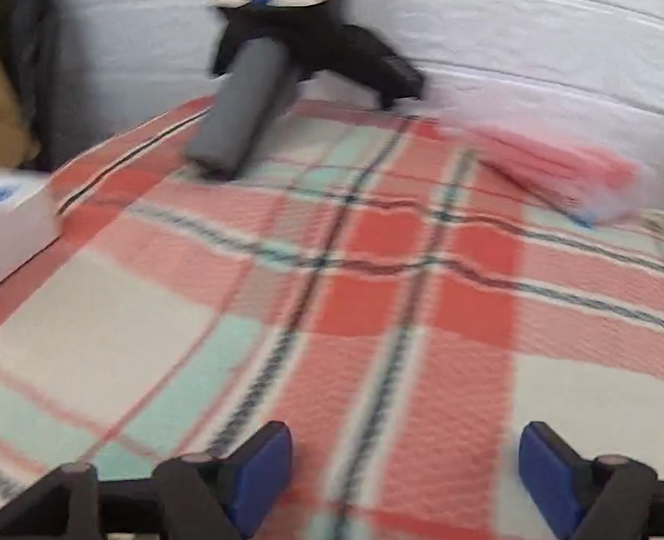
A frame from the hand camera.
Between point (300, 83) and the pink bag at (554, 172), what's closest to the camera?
The pink bag at (554, 172) is nearer the lens.

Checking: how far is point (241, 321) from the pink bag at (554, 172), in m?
Around 0.177 meters, point to point.

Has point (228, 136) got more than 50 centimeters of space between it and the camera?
no

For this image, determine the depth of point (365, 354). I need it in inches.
7.4 inches.

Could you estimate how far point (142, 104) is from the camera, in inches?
Roughly 20.6 inches from the viewpoint.

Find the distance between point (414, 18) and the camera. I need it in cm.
I'd estimate 40.5 centimeters.

